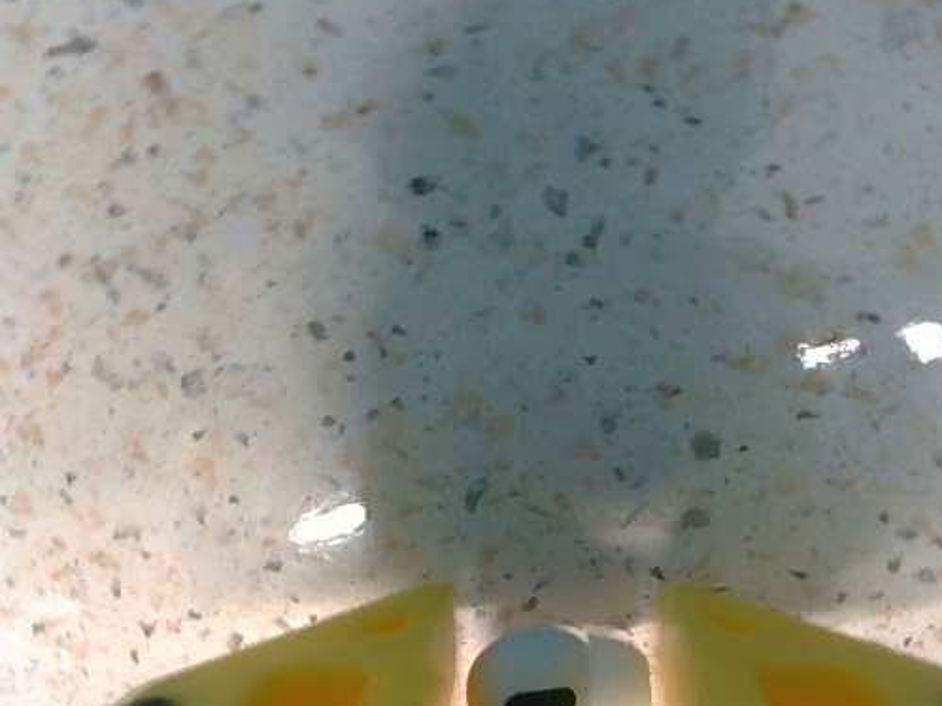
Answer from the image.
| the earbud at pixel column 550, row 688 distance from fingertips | 0.9 cm |
